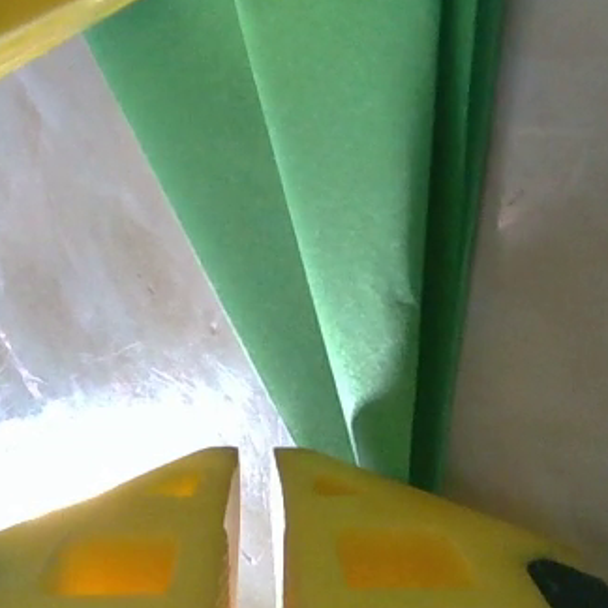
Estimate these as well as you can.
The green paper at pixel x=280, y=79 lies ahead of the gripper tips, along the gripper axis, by 1.1 cm.
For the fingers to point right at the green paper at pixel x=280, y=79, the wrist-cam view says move up.
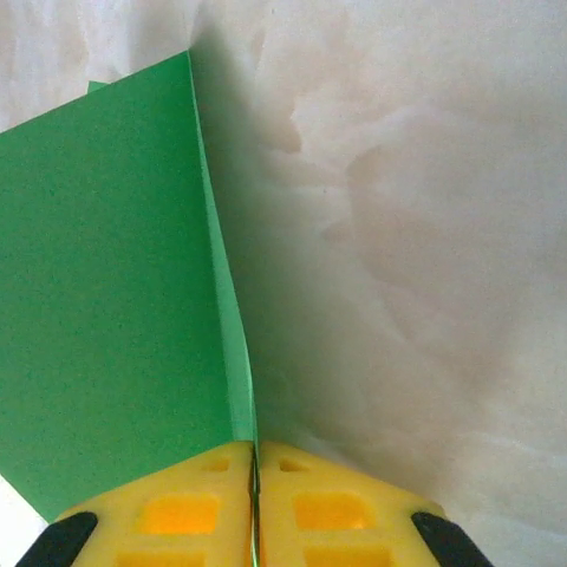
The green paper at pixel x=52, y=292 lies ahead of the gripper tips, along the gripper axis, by 2.2 cm.
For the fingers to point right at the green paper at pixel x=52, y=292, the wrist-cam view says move up.
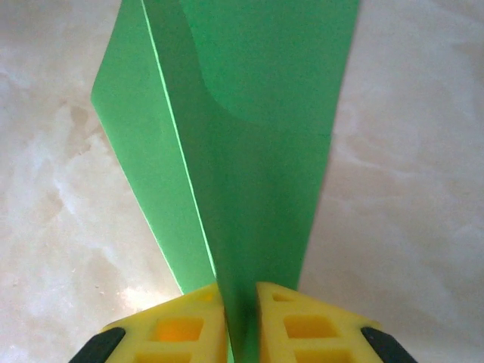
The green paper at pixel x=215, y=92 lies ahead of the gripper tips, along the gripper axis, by 4.3 cm.
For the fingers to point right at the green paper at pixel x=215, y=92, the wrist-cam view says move up.
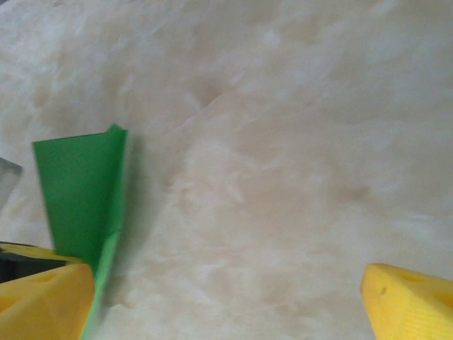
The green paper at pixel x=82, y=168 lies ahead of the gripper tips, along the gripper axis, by 15.0 cm.
